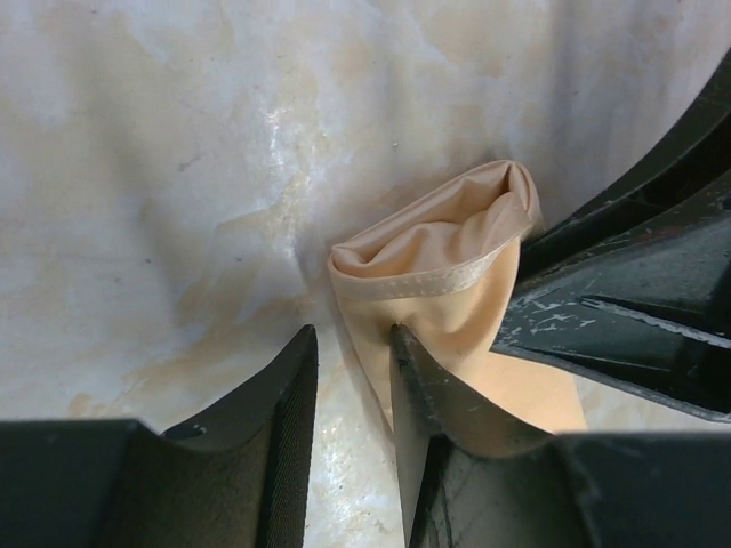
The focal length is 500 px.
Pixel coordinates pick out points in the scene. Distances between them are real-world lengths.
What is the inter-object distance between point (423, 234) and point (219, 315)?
64mm

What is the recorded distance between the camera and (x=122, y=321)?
0.400ft

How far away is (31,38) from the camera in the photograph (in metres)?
0.097

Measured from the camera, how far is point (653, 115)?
0.214 m

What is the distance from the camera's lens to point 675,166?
154 mm

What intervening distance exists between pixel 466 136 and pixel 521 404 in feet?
0.379

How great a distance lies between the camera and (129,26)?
0.105 meters

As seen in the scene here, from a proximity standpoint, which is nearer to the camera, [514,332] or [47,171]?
[47,171]

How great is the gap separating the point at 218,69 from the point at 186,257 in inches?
1.85

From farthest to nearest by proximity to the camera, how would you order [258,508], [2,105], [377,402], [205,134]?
[377,402], [205,134], [2,105], [258,508]

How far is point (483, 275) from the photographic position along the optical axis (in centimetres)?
13.5

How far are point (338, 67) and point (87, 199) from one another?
72 millimetres

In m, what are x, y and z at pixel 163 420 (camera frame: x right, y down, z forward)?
(-0.056, 0.041, 0.135)

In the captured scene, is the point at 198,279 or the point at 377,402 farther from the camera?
the point at 377,402

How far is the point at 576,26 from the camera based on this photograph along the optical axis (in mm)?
175

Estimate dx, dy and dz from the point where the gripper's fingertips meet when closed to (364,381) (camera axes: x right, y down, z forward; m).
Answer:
(0.003, 0.018, 0.021)

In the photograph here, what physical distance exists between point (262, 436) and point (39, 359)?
0.252ft

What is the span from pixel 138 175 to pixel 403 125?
0.251 feet

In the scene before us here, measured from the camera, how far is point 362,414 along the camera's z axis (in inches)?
6.85

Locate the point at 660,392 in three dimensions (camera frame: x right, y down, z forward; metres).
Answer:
(0.088, 0.035, 0.147)

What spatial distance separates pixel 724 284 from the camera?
0.458 feet

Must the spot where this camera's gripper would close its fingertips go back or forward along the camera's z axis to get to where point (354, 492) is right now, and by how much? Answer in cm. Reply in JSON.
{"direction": "forward", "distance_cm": 3.4}

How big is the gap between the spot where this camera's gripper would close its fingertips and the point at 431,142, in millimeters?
66

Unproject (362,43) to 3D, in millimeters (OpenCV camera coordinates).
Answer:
(-1, -63, 135)

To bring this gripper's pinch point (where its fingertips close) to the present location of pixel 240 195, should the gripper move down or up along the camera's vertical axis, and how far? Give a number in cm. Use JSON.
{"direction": "up", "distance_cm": 4.0}

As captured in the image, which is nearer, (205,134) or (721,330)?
(205,134)

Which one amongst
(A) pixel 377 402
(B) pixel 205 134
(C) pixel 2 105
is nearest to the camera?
(C) pixel 2 105
